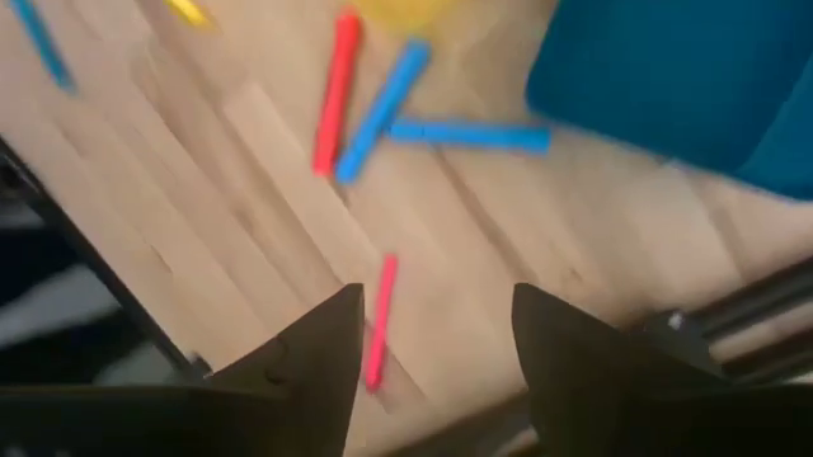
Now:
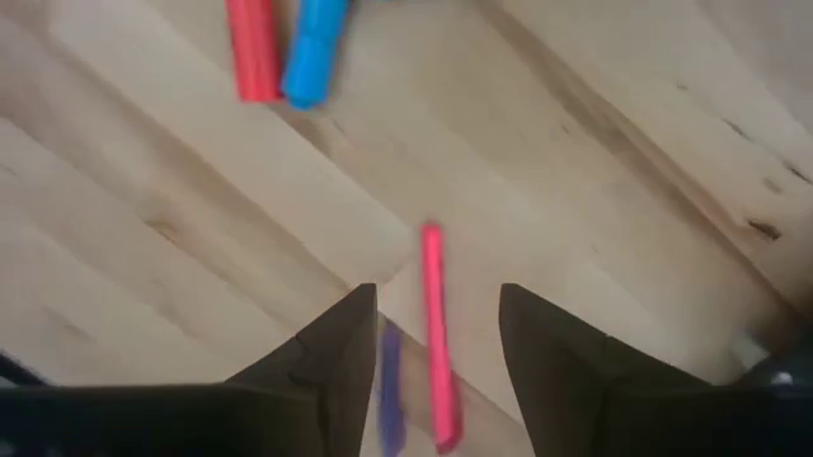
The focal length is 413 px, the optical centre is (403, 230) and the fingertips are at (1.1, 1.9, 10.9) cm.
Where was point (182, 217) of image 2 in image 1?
[254, 215]
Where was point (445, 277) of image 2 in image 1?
[393, 287]
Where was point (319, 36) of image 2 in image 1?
[358, 153]
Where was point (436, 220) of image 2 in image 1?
[395, 253]
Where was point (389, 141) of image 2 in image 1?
[381, 209]
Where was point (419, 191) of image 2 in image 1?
[390, 236]
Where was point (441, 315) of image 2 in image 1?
[386, 309]
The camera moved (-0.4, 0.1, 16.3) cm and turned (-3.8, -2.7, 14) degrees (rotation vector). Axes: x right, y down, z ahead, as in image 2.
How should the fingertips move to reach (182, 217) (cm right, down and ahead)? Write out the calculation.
Same point in image 1: (254, 215)
Lens distortion: small
With the camera's turn undone = (254, 215) rotated by (3.8, 2.7, -14) degrees = (273, 222)
Parallax in x = 273 - 182 = 91 px
Pixels from centre = 273 - 403 = -130 px
Depth = (focal length · move right - pixels from centre · move ahead) / parallax = (413 · (-0.4) - (-130) · 16.3) / 91 = (-165.2 - (-2119)) / 91 = 1953.8 / 91 = 21.5 cm
Right of the camera = (x - centre x) · depth / focal length = (182 - 403) · 21.5 / 413 = -11.5 cm
Down from the camera = (y - centre y) · depth / focal length = (217 - 230) · 21.5 / 413 = -0.7 cm
Offset = (right, down, depth) - fingertips = (-11.5, -0.7, 21.5) - (1.1, 1.9, 10.9) = (-12.6, -2.6, 10.6) cm
Between the fingers? no
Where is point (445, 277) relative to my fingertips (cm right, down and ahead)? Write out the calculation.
Same point in image 1: (393, 287)
Lens distortion: small, but there's too little parallax to triangulate reliably
Depth ≈ 20.6 cm
Right of the camera = (x - centre x) · depth / focal length = (445 - 403) · 20.6 / 413 = 2.1 cm
Down from the camera = (y - centre y) · depth / focal length = (277 - 230) · 20.6 / 413 = 2.3 cm
Offset = (right, down, depth) - fingertips = (2.1, 2.3, 20.6) - (1.1, 1.9, 10.9) = (1.0, 0.4, 9.7) cm
Between the fingers? no
